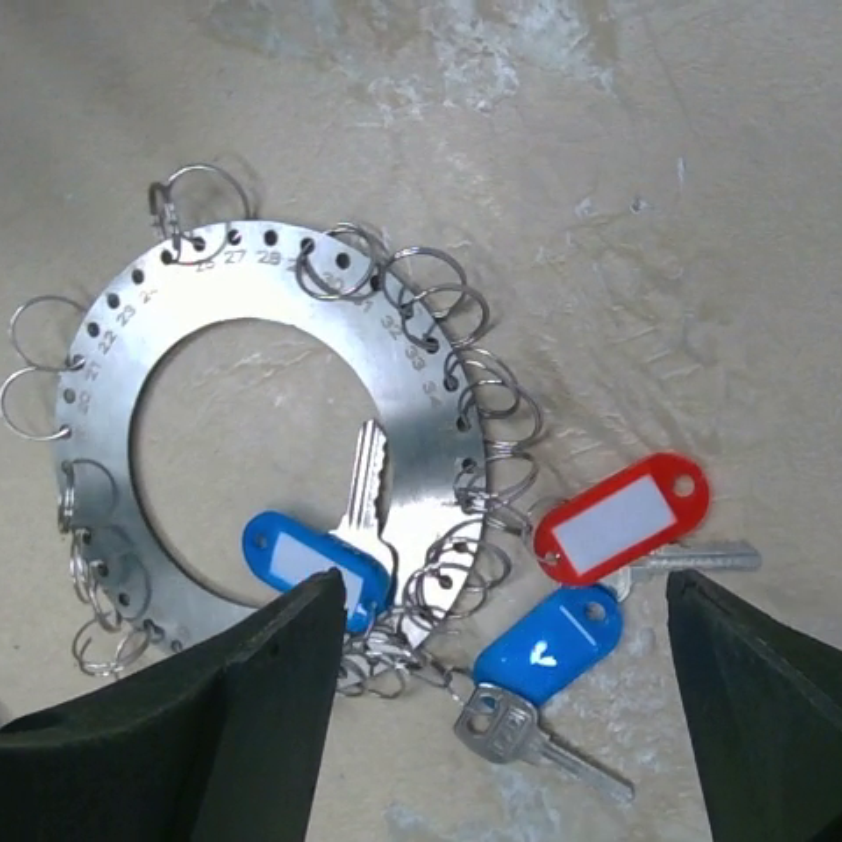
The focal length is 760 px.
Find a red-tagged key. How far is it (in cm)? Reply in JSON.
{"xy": [642, 507], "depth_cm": 19.8}
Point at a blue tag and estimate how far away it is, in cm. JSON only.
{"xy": [560, 639], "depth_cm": 20.7}
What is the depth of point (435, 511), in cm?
21.5
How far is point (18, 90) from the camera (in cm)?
22.7
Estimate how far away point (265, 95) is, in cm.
21.0
